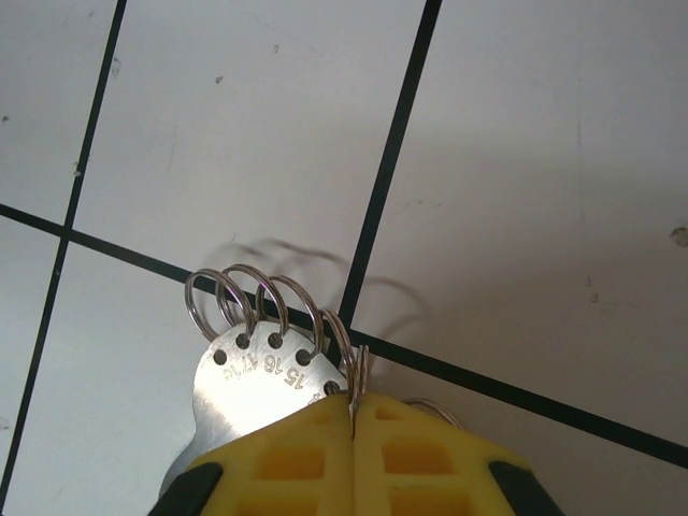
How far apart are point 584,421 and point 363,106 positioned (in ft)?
0.284

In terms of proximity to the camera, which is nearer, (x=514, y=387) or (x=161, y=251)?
(x=514, y=387)

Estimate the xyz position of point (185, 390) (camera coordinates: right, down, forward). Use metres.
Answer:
(-0.045, 0.036, 0.120)

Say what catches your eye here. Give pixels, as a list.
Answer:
- keyring plate (253, 382)

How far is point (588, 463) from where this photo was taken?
87 mm

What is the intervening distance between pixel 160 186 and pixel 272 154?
38 millimetres

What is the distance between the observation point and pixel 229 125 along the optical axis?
119 mm

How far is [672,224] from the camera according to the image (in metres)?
0.083

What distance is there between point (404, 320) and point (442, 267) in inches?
0.61

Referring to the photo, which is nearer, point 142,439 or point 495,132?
point 495,132

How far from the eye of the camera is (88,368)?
13.3 cm

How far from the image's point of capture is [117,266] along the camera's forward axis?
13.0cm

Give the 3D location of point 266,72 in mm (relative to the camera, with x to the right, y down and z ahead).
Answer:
(-21, -52, 115)

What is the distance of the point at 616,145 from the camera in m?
0.087

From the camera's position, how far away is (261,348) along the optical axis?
109 millimetres

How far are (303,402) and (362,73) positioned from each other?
0.084 m

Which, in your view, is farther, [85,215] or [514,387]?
[85,215]

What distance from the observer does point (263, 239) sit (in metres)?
0.114
